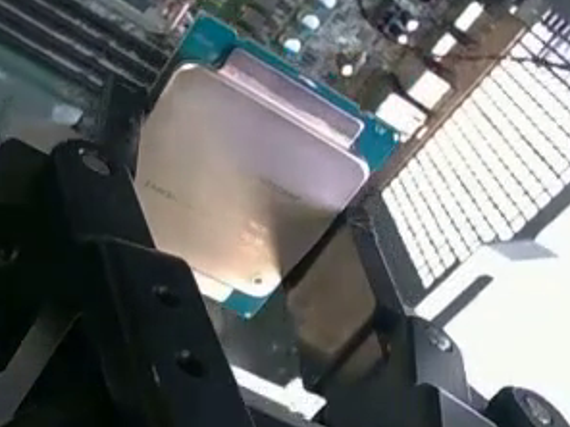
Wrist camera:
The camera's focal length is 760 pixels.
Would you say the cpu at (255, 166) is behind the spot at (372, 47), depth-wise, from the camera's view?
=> no
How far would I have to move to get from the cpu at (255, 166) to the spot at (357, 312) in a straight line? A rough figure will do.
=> ~3 centimeters
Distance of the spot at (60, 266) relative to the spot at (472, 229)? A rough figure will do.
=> Somewhere around 23 centimeters.
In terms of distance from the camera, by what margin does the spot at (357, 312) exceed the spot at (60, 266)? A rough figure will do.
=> I'd say 4 centimeters.
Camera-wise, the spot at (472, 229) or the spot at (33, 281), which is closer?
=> The spot at (33, 281), it seems.
